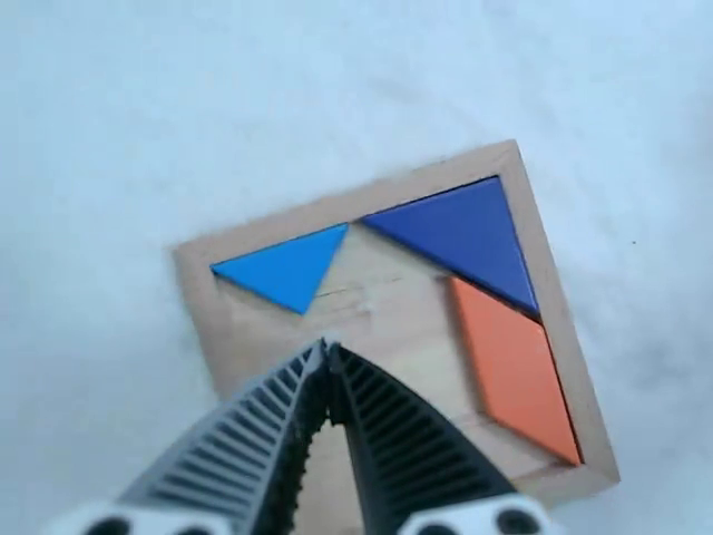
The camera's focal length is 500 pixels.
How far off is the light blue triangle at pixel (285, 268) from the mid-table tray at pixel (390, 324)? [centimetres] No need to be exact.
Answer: ~4 centimetres
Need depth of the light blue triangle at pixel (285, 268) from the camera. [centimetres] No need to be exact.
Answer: I'd say 17 centimetres.
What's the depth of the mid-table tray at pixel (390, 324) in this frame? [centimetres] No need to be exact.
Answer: Approximately 17 centimetres.
